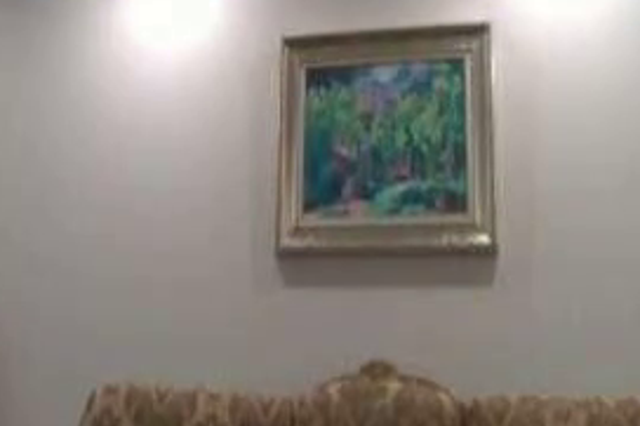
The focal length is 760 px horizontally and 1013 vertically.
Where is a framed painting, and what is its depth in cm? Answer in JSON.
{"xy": [384, 144], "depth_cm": 277.8}
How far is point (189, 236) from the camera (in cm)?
290.6
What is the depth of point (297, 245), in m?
2.769
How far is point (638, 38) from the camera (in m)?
2.617
